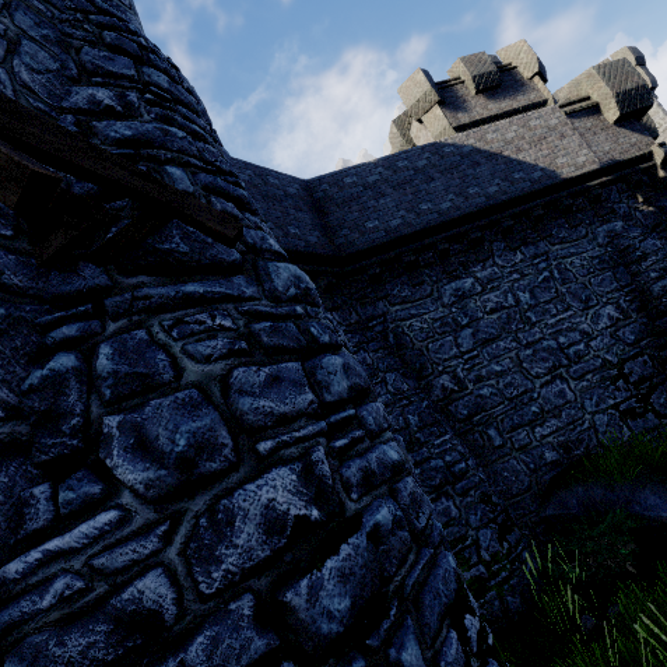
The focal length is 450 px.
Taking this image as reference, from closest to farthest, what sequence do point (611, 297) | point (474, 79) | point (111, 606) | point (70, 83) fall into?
1. point (111, 606)
2. point (70, 83)
3. point (611, 297)
4. point (474, 79)

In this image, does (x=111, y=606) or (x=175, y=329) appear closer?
(x=111, y=606)

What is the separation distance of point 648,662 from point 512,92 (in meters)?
19.9

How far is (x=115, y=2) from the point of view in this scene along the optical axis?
19.5 ft

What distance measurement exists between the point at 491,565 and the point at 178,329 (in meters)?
7.48

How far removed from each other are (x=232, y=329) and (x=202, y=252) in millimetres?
828

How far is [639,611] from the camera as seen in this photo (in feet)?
18.3

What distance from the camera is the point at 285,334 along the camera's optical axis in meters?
3.66

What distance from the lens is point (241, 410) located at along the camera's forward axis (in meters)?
2.88

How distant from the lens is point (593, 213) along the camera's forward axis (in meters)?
12.3

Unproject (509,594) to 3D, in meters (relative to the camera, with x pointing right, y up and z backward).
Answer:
(3.02, -4.39, -7.97)

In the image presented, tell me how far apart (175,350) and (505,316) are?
9968mm

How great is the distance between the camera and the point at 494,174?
12.1 m

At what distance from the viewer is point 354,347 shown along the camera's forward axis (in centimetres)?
1062

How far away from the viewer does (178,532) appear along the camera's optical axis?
8.27 feet

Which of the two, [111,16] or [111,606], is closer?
[111,606]

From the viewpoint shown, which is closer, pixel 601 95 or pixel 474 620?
pixel 474 620

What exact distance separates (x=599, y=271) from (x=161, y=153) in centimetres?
1165

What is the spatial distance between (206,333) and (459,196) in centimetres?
1040

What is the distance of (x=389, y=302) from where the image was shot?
1142 centimetres

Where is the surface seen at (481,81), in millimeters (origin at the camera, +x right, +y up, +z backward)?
(6412, 10912, -17969)

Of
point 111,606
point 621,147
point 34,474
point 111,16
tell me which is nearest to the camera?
point 111,606

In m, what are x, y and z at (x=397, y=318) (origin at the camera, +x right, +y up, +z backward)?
(1.65, 0.44, -11.30)
